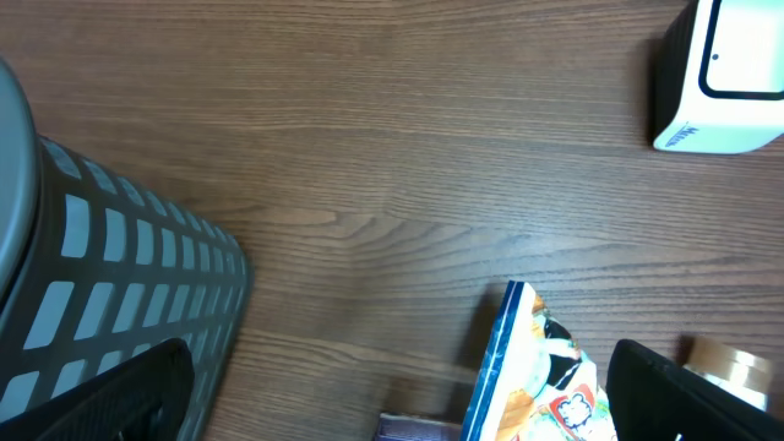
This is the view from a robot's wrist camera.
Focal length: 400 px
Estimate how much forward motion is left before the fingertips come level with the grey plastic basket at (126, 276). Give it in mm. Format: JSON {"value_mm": 94}
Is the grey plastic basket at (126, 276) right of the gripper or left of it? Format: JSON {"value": "left"}
